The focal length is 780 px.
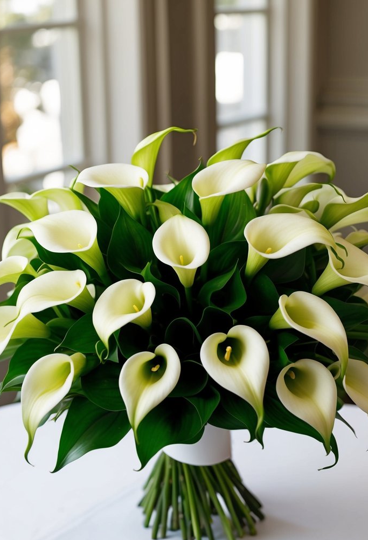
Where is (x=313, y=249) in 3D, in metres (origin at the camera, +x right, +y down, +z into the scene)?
(0.13, -0.02, 0.81)

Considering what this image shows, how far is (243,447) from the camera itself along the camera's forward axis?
104 cm

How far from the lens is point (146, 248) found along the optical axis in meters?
0.76

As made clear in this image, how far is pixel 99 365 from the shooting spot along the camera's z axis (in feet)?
2.44

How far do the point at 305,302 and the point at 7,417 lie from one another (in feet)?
1.93

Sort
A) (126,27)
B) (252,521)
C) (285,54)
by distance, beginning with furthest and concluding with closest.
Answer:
1. (285,54)
2. (126,27)
3. (252,521)

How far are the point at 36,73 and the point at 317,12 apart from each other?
4.22 ft

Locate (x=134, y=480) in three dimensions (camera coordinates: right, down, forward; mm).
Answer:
(-61, 260, 958)

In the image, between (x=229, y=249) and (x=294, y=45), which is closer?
(x=229, y=249)

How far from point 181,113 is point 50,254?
140 cm

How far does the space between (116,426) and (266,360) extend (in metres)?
0.17

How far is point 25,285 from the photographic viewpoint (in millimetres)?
720

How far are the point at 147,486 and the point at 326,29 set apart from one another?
2.32 meters

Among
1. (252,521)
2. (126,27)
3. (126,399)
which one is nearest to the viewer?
(126,399)

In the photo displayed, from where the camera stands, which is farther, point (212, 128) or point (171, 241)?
point (212, 128)

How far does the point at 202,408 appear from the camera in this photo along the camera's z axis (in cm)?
71

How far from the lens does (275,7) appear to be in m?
2.70

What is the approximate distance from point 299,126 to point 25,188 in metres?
2.01

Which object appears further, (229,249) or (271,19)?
(271,19)

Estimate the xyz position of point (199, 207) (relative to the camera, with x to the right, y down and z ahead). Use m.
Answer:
(0.02, -0.06, 0.80)

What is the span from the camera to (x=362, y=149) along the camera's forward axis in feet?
9.45

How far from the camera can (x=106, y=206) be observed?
787 millimetres

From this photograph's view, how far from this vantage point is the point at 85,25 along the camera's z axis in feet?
6.41
